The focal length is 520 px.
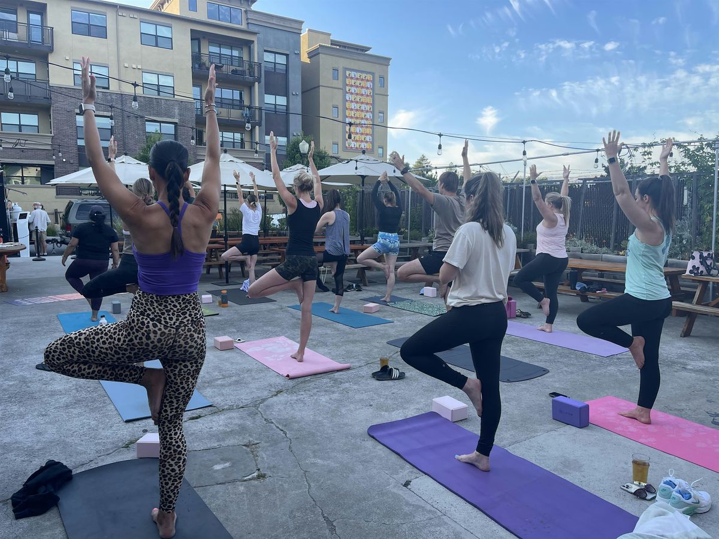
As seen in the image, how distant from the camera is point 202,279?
1249cm

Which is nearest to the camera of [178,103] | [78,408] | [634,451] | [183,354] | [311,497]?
[183,354]

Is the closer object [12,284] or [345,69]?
[12,284]

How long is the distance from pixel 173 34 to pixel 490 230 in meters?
34.3

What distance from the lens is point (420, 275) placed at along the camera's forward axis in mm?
5832

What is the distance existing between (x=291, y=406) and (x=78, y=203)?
60.0 ft

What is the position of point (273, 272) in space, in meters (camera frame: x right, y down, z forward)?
(-0.88, 0.03, 5.31)

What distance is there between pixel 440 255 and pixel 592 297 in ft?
17.5

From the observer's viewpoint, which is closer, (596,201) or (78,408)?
(78,408)

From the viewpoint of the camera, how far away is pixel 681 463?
3428 mm

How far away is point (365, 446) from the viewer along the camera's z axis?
364 centimetres

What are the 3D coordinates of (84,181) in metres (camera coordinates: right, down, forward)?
(-6.28, -2.01, 11.86)

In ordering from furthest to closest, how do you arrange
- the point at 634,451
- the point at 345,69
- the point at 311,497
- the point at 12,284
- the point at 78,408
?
1. the point at 345,69
2. the point at 12,284
3. the point at 78,408
4. the point at 634,451
5. the point at 311,497

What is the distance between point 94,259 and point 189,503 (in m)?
4.95

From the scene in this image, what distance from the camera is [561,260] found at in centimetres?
711

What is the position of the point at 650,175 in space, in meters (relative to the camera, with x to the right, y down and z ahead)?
(6.36, -2.06, 11.34)

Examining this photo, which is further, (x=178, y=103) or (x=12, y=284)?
(x=178, y=103)

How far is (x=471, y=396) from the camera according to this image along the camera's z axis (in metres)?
3.24

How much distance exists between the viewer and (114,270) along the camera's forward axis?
6.12 meters

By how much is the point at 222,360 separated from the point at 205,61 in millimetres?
33147

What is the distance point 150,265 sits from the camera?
237 centimetres

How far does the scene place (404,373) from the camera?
5273mm

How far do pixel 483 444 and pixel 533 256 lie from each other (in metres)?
9.64
